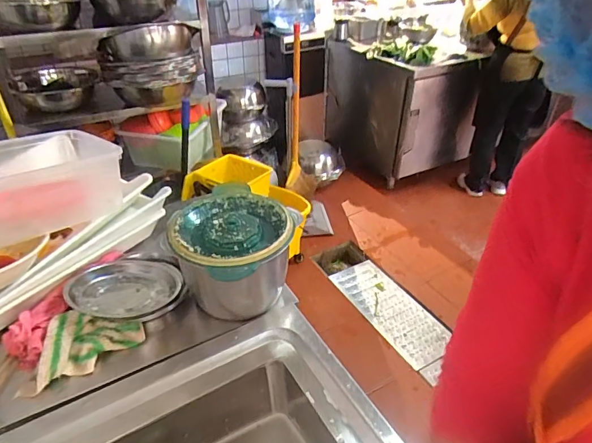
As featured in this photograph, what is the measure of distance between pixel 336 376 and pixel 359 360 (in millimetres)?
1021

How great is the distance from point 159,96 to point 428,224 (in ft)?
5.187

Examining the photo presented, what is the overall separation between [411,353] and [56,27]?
1723mm

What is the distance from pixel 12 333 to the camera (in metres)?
0.579

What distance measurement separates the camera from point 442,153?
2.790 metres

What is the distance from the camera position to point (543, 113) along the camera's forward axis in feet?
7.960

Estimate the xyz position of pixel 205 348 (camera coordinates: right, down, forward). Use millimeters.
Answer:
(-135, 188, 622)

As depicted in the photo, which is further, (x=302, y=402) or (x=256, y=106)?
(x=256, y=106)

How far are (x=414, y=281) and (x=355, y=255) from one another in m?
0.312

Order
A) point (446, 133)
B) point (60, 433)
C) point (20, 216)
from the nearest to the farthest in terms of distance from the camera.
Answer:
point (60, 433) → point (20, 216) → point (446, 133)

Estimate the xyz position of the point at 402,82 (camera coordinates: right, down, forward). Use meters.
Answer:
(0.632, -0.831, 2.497)

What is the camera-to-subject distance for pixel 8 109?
151.9 centimetres

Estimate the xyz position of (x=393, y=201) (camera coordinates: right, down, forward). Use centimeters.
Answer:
(59.6, -12.3, 255.9)

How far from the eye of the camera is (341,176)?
2.653 metres

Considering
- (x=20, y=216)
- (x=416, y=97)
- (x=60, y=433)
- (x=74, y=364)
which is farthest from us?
(x=416, y=97)

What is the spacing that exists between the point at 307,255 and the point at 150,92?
1031mm

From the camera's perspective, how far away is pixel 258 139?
2.570 meters

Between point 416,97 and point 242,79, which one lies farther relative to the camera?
point 242,79

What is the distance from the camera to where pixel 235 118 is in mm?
2436

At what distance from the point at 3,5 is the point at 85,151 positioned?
32.30 inches

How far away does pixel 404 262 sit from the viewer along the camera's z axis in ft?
6.601

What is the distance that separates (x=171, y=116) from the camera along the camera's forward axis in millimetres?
1814

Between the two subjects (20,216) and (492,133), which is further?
(492,133)
